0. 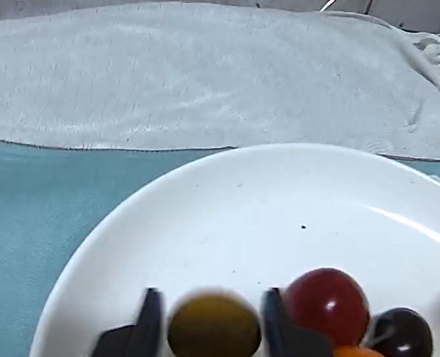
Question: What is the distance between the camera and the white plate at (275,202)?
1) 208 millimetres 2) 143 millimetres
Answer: 1

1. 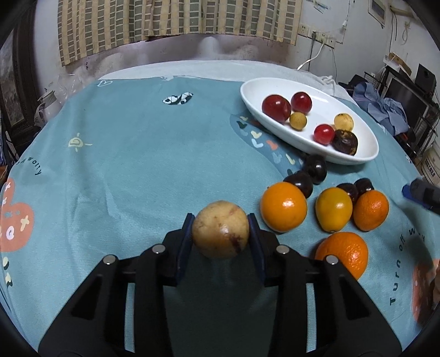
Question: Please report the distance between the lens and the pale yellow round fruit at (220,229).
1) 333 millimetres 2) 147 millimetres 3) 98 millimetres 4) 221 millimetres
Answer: 3

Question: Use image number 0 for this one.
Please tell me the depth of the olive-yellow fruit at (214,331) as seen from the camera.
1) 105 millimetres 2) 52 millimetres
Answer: 1

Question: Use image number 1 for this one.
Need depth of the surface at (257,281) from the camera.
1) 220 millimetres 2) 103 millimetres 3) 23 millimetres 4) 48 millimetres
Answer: 2

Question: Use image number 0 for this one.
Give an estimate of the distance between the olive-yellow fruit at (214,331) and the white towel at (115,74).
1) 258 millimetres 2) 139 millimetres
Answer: 1

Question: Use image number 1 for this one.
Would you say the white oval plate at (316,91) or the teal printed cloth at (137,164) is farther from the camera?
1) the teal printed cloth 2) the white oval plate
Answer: 2

